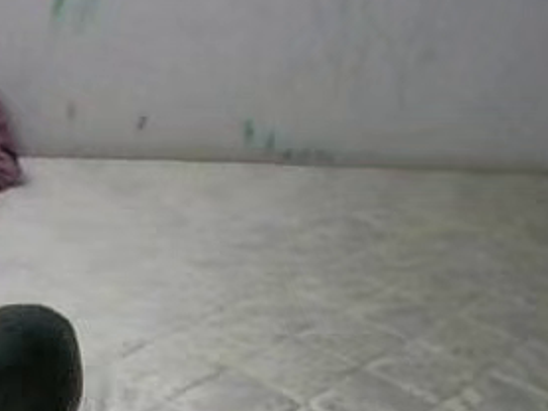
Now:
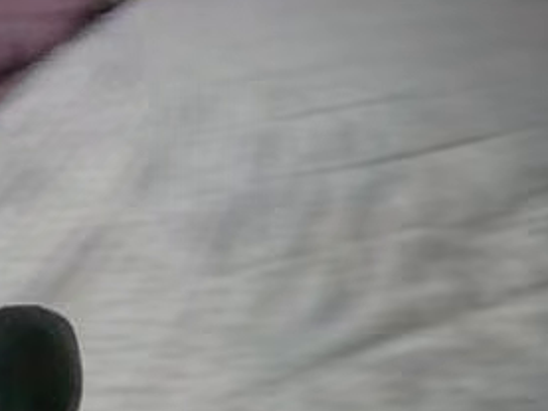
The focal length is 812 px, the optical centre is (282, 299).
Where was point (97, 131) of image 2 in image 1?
out of view
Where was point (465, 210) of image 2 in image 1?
out of view
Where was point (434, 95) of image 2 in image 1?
[251, 352]
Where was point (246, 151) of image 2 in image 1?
out of view
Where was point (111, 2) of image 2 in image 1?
out of view
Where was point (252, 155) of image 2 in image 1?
out of view
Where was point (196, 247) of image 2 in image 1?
out of view
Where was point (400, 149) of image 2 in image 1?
out of view
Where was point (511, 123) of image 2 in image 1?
[325, 372]
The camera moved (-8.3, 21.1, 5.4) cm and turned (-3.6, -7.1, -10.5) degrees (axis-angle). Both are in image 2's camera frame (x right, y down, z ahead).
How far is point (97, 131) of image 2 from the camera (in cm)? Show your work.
Same point in image 1: out of view, so can't triangulate
Depth by eye ≈ 62.6 cm
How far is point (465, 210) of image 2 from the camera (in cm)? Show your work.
Same point in image 1: out of view, so can't triangulate
Depth by eye ≈ 60.2 cm
